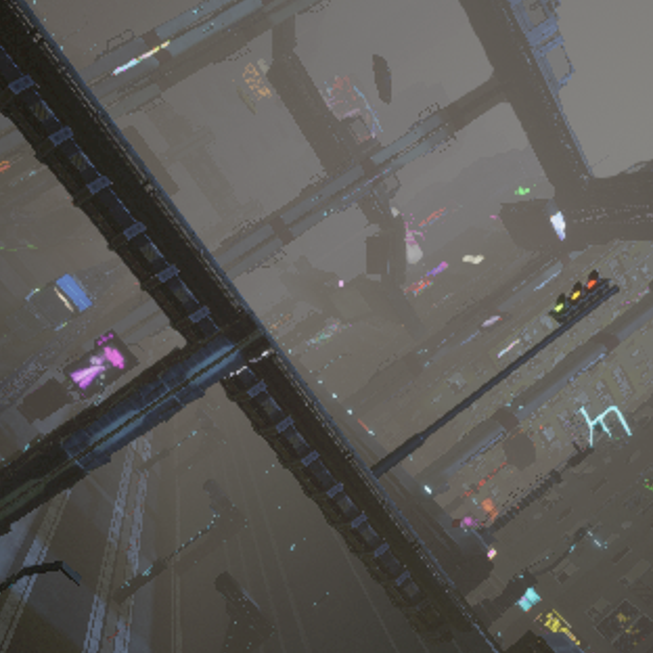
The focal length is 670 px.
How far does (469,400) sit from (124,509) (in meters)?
27.0

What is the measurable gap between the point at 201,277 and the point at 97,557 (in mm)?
19802

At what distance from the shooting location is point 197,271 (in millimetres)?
19009

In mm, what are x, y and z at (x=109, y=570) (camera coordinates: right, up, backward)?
(-9877, -11606, -33148)

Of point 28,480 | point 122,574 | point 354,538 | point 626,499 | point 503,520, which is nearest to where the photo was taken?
point 28,480

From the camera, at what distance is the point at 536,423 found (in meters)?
76.0

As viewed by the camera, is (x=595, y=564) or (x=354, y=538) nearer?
(x=354, y=538)

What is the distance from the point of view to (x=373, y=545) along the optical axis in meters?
21.3

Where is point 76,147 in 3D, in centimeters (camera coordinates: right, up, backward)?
(-596, 434, -1837)

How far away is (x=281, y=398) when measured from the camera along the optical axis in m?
20.2

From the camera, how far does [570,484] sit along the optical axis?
41.3m

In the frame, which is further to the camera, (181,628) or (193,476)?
(193,476)

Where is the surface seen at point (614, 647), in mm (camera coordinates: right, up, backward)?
(13563, -15217, -28814)

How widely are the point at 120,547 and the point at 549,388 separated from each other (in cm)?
2689

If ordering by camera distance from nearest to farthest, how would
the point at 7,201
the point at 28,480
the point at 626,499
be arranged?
the point at 28,480 → the point at 626,499 → the point at 7,201

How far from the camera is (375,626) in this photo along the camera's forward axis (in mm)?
25607

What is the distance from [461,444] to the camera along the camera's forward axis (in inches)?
1692

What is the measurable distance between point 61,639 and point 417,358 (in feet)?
131

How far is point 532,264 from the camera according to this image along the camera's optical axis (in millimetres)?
61260

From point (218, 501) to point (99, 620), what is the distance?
12613mm

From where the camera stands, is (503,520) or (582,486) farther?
(582,486)

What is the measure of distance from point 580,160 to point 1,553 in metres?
48.5

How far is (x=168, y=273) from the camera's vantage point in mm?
18998
